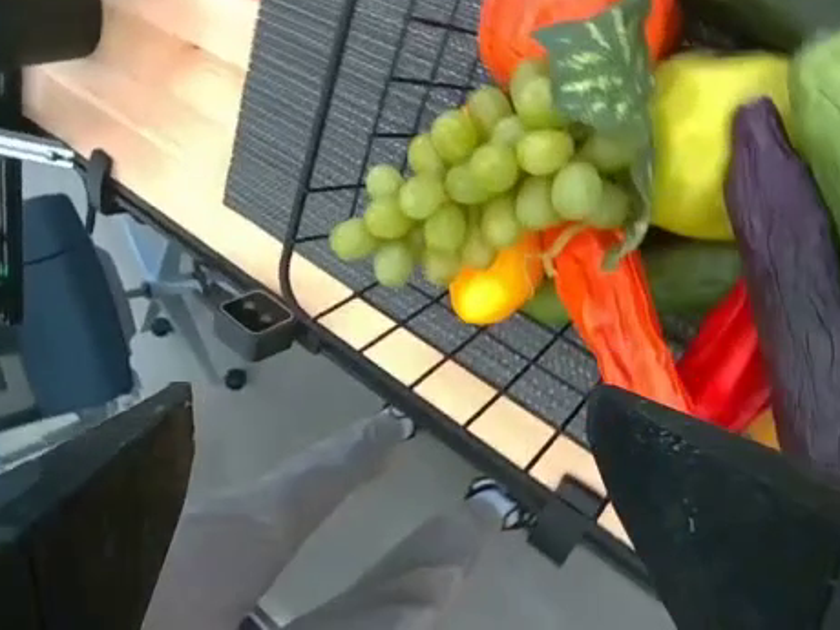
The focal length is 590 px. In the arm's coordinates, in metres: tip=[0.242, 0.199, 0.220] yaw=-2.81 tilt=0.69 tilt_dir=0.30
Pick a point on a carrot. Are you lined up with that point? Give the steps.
Carrot: at (607, 298)
Going straight down, the gripper lands at: (630, 254)
Offset right in the image ≈ -0.008 m
Offset up in the image ≈ -0.020 m
Image right, in the arm's axes = (cos(yaw), sin(yaw)) = (cos(-2.81), sin(-2.81)) = (-0.946, -0.326)
Image up, in the arm's axes = (-sin(yaw), cos(yaw)) = (0.326, -0.946)
Move = offset right * image right + offset up * image up = -0.008 * (-0.946, -0.326) + (-0.020) * (0.326, -0.946) = (0.001, 0.022) m
New position = tip + move = (0.242, 0.199) + (0.001, 0.022) = (0.243, 0.221) m
Length of the move = sqrt(0.001^2 + 0.022^2) = 0.022 m
Lined up (within 0.02 m)? 0.022 >= 0.02, so no
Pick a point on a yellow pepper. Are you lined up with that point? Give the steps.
Yellow pepper: at (707, 83)
Going straight down, the gripper lands at: (630, 254)
Offset right in the image ≈ 0.010 m
Offset up in the image ≈ 0.060 m
Image right, in the arm's axes = (cos(yaw), sin(yaw)) = (cos(-2.81), sin(-2.81)) = (-0.946, -0.326)
Image up, in the arm's axes = (-sin(yaw), cos(yaw)) = (0.326, -0.946)
Move = offset right * image right + offset up * image up = 0.010 * (-0.946, -0.326) + 0.060 * (0.326, -0.946) = (0.010, -0.060) m
New position = tip + move = (0.242, 0.199) + (0.010, -0.060) = (0.252, 0.139) m
Length of the move = sqrt(0.010^2 + (-0.060)^2) = 0.061 m
Lined up (within 0.02 m)? 0.061 >= 0.02, so no
